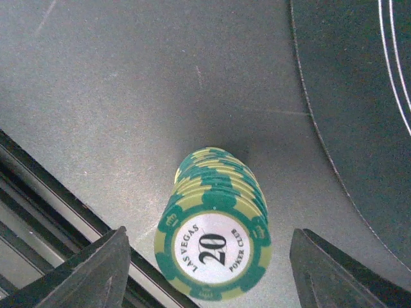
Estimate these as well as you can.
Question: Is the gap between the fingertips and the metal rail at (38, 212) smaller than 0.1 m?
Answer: no

